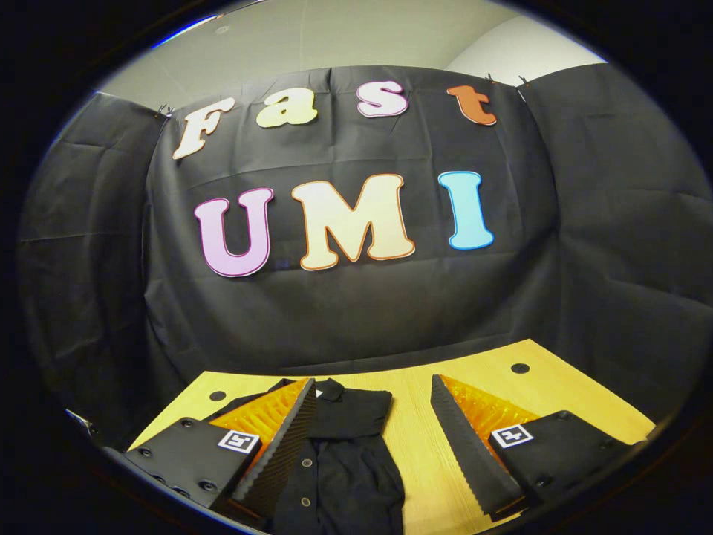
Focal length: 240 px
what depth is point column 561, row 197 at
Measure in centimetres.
65.5 centimeters or so.
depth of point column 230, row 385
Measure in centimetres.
Its depth is about 55.0 centimeters.
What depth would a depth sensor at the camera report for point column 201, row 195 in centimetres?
71.0 centimeters, roughly.
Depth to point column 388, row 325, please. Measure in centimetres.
I'd say 75.2 centimeters.
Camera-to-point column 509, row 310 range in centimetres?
Point column 509, row 310 sits about 74.9 centimeters away.
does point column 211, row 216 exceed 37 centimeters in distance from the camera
yes
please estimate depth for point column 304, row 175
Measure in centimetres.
Estimated at 72.0 centimeters.
